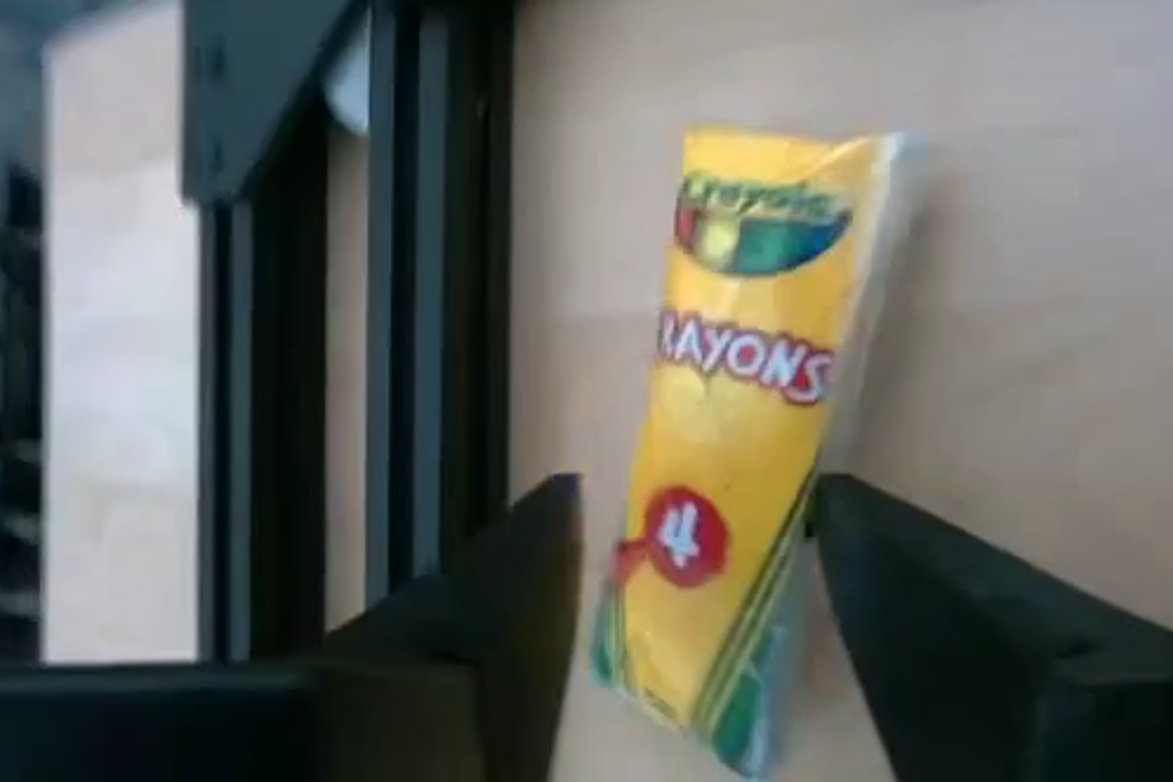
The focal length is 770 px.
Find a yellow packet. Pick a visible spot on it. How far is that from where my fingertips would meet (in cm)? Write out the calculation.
Where the fingertips would meet: pixel (703, 499), depth ≈ 11.0 cm
Yellow packet: pixel (792, 208), depth ≈ 10.0 cm
Ahead = object depth - fingertip depth = 10.0 - 11.0 = -1.0 cm
Right of the fingertips ≈ 1.1 cm
Down from the fingertips ≈ -4.0 cm
Distance = √(ahead² + right² + down²) = √((-1.0)² + 1.1² + (-4.0)²) = 4.3 cm
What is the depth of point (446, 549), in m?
0.138
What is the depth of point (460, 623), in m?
0.063
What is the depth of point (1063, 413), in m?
0.106
